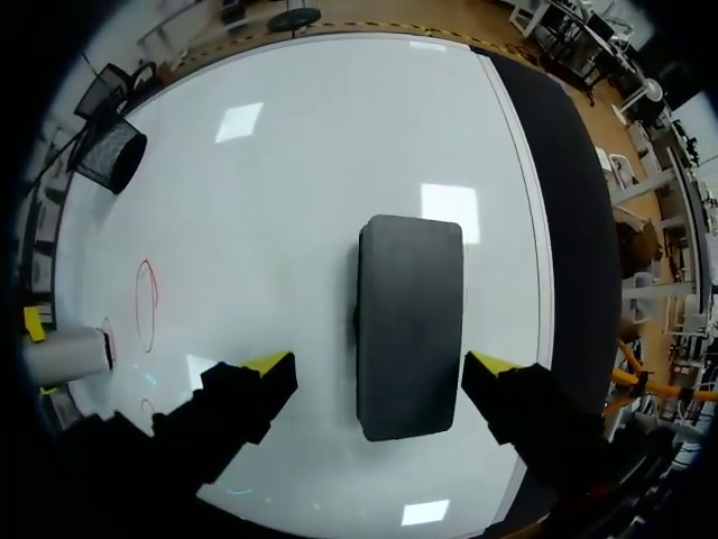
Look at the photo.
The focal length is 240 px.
How far away does the eraser at (408, 325) sit from the point where this was shot (cm)? No need to be exact.
Answer: Approx. 10 cm.
Guess how far pixel (522, 356) is from the lens. Measure in cm. No need to be exact.
Answer: Approx. 14 cm.
how far is the eraser at (408, 325) from pixel (522, 356) in real life
Measure in cm. No need to be exact.
Answer: Approx. 11 cm.
